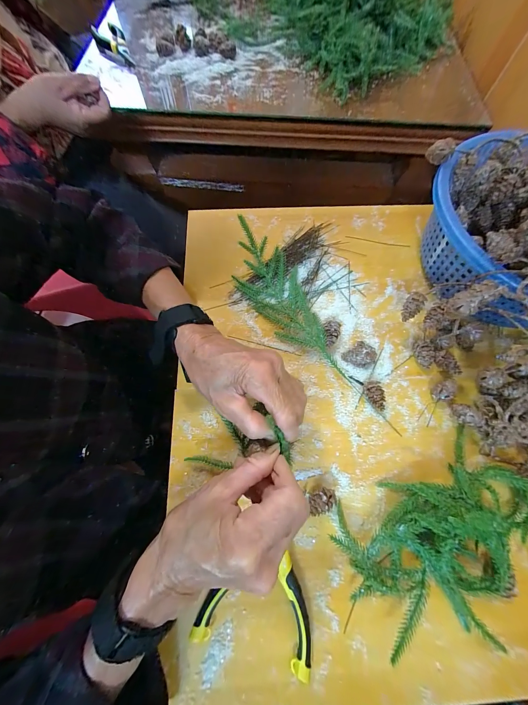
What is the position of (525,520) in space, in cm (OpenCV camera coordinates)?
(26.9, 17.3, 27.0)

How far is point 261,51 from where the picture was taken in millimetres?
550

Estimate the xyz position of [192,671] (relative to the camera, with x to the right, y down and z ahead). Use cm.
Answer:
(-6.4, 28.6, 23.5)

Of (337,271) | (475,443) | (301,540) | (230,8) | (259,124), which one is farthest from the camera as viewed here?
(230,8)

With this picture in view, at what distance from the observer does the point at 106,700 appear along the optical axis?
176 millimetres

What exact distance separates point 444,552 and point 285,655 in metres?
0.173

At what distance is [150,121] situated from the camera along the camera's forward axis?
1.630ft

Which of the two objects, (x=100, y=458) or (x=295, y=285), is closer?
(x=100, y=458)

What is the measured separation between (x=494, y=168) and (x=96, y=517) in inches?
24.10

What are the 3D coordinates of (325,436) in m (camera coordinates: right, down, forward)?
(0.072, 0.098, 0.308)

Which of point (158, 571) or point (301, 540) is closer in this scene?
point (158, 571)

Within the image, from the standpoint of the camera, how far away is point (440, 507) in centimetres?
25.4

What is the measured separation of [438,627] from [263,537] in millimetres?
243

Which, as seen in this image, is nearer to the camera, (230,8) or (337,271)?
(337,271)

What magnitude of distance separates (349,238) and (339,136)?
10.07 inches

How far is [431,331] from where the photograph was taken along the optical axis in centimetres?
34.5

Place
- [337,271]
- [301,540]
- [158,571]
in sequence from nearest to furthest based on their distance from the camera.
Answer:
[158,571] < [301,540] < [337,271]

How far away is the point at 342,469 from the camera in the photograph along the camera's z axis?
29.6 cm

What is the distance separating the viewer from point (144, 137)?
1.728 feet

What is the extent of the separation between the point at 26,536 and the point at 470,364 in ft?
1.651

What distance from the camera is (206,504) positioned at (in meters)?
0.182

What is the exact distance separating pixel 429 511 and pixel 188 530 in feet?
0.755

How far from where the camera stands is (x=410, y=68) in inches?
21.29
